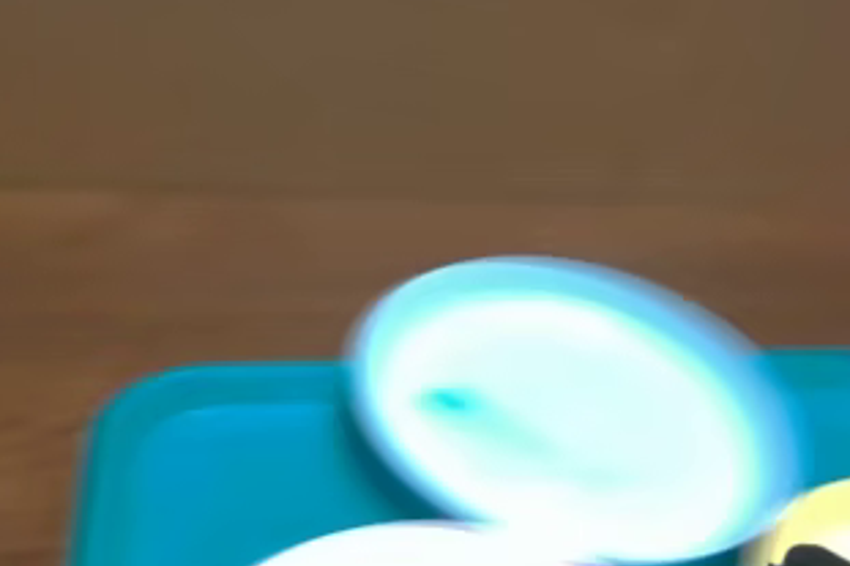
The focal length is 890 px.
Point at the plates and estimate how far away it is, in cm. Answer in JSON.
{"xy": [569, 392], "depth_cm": 41.2}
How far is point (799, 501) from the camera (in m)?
0.342
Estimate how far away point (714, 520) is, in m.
0.345
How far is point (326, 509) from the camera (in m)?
0.349
